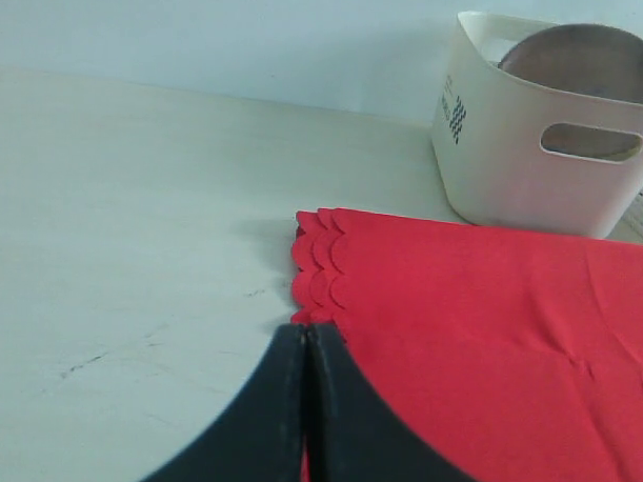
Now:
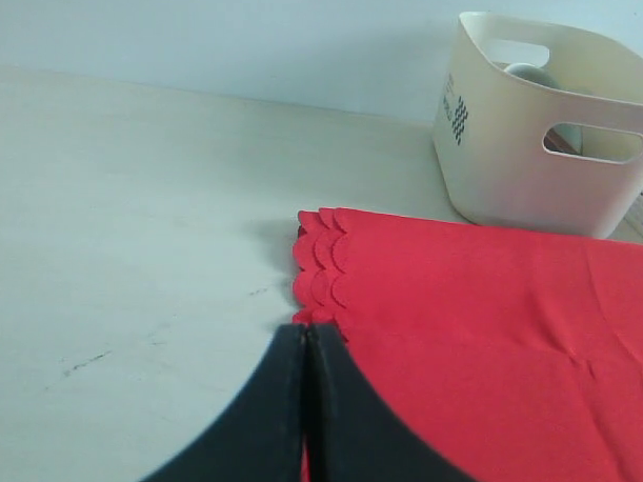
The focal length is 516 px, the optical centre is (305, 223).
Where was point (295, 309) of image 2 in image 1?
[293, 310]
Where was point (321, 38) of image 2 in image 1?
[319, 38]
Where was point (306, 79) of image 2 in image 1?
[304, 79]
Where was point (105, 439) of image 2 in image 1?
[102, 441]
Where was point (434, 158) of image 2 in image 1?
[432, 158]
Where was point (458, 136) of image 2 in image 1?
[456, 135]
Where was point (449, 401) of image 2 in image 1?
[448, 402]
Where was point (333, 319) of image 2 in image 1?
[331, 320]
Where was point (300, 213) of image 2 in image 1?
[298, 213]
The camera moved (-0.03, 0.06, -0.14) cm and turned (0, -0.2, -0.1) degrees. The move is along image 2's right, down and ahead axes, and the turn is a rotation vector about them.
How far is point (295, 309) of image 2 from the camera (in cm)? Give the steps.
Match in image 1: (293, 310)
Lens distortion: small
Corrected for the turn = (293, 310) rotated by (0, 0.2, 0.1) degrees = (295, 310)
Shift in y = 310 − 309 = 1 px, too small to triangulate
Estimated depth ≈ 36.4 cm
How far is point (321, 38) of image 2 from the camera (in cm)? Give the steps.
Match in image 1: (319, 38)
Lens distortion: small
Corrected for the turn = (319, 38) rotated by (0, 0.2, 0.1) degrees = (321, 38)
Shift in x = 321 − 321 = 0 px, too small to triangulate
Estimated depth ≈ 61.1 cm
